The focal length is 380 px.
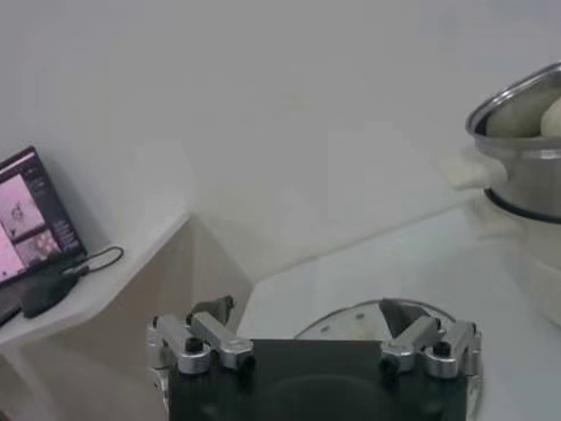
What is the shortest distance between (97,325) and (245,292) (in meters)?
0.415

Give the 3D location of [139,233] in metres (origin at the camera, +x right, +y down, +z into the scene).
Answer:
(-0.293, 0.049, 0.793)

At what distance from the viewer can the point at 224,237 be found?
2.686ft

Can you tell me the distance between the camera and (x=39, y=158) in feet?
2.671

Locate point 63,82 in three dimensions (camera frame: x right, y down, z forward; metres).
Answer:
(-0.445, -0.261, 0.784)

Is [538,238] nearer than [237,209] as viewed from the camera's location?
Yes

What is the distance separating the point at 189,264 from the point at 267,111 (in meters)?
0.386

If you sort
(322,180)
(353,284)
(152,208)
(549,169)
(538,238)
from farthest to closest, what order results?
(152,208) → (322,180) → (353,284) → (538,238) → (549,169)

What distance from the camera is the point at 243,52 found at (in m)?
0.693

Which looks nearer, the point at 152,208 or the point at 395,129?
the point at 395,129

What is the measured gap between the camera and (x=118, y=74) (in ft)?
2.479

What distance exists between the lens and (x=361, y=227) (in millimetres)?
748

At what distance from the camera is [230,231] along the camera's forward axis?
2.665 ft

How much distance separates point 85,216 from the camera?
2.871 feet

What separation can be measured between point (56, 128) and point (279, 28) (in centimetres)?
52.2

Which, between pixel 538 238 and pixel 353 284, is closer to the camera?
pixel 538 238

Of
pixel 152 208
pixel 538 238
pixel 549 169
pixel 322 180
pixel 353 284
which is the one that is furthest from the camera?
pixel 152 208

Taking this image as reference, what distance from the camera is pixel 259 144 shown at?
740 millimetres

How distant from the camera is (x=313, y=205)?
756 millimetres

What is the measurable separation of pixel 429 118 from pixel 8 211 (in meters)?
0.913

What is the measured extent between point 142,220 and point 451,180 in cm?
68.4

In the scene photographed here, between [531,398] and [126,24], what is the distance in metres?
0.835

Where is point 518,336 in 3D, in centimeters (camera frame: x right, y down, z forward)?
(25.8, 13.7, 39.7)
